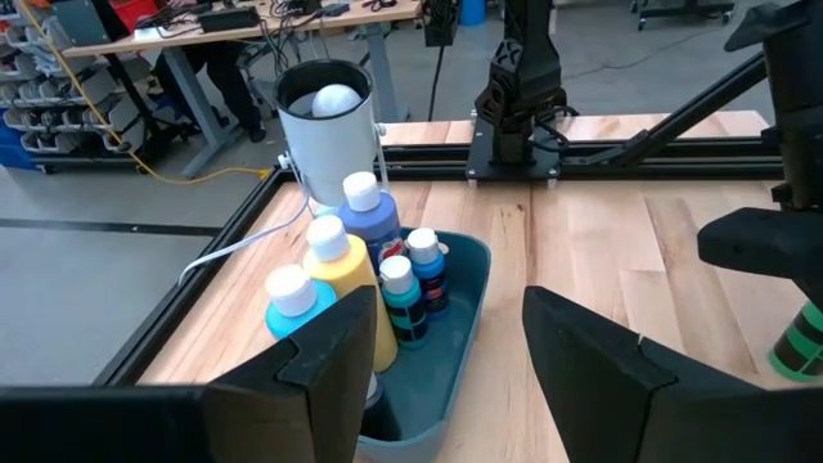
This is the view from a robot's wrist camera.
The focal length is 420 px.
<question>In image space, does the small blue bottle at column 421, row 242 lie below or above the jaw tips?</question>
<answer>above</answer>
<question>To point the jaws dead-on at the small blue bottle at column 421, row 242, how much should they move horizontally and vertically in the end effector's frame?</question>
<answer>left by 0.006 m; down by 0.078 m</answer>
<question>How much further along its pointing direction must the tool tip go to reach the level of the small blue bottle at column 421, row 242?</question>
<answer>about 0.253 m</answer>
